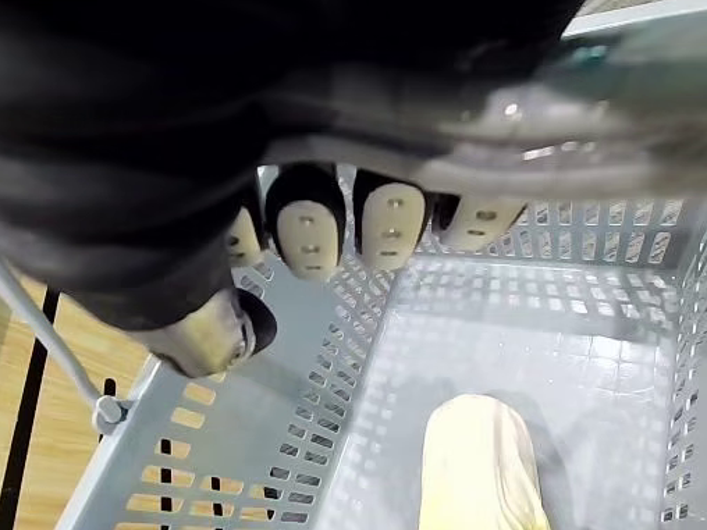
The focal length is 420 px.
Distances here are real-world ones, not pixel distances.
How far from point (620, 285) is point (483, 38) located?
306 mm

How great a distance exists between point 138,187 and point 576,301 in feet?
1.03

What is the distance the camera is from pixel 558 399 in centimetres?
27.2

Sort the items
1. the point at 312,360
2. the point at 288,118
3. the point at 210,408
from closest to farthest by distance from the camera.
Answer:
the point at 288,118
the point at 210,408
the point at 312,360

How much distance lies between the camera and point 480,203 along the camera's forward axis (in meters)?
0.08

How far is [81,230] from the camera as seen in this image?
0.06m

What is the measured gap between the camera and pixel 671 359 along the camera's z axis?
0.26 metres

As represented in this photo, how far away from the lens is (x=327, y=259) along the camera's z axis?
101 mm

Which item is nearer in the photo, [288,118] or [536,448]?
[288,118]

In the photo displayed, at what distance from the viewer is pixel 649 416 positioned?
0.25m

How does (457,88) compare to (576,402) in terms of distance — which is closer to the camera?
(457,88)

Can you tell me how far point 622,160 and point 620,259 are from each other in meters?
0.29

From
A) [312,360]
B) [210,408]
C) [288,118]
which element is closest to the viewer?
[288,118]

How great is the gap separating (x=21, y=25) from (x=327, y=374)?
287mm

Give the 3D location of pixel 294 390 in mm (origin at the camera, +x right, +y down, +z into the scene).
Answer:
(-41, 88, 286)

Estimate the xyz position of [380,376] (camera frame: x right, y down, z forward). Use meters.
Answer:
(0.021, 0.087, 0.326)

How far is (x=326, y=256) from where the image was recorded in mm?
101

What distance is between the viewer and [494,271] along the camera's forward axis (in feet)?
1.18

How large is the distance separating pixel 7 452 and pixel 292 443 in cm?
29.3

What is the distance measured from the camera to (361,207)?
87 millimetres

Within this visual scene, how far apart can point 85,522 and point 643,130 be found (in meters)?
0.22

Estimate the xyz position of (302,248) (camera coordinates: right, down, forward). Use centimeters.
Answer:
(-1.2, -0.4, 9.7)

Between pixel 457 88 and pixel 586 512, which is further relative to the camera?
pixel 586 512
